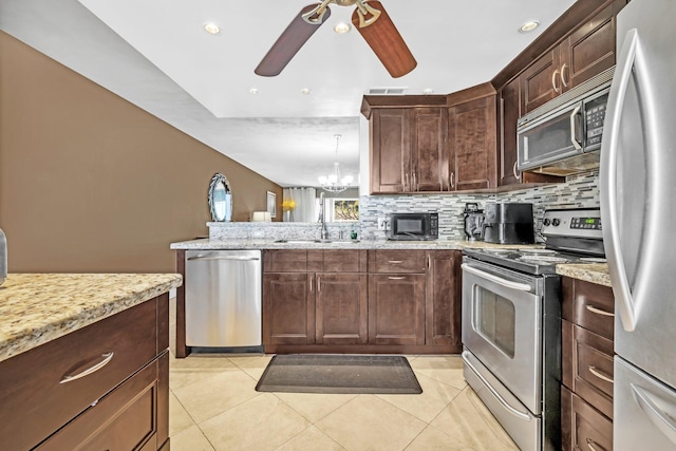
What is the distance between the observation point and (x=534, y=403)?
1.35m

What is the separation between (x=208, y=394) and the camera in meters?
1.93

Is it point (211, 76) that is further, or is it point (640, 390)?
point (211, 76)

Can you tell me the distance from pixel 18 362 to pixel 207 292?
1.96 metres

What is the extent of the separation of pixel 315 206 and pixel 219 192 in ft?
18.2

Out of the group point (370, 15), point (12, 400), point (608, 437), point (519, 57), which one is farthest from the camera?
point (519, 57)

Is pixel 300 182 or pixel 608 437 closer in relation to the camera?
pixel 608 437

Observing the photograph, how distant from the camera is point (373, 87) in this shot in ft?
8.67

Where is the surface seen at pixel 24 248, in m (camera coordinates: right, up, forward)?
(-2.24, -0.17, 2.14)

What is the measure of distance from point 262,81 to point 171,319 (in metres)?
2.68

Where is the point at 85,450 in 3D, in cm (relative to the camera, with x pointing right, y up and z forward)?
(-56, -50, 66)

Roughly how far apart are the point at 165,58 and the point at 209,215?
11.1ft

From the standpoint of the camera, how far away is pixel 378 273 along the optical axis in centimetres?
244

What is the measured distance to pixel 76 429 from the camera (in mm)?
641

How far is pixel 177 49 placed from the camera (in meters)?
2.07

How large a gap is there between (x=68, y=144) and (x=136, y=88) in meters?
0.80

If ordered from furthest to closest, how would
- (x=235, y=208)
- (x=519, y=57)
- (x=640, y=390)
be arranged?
1. (x=235, y=208)
2. (x=519, y=57)
3. (x=640, y=390)

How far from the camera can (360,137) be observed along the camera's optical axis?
3125 millimetres

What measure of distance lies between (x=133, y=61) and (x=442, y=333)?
3271 millimetres

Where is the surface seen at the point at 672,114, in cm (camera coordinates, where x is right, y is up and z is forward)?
(82, 27, 73)

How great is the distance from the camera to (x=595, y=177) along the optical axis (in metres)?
1.93

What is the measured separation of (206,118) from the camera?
384 centimetres
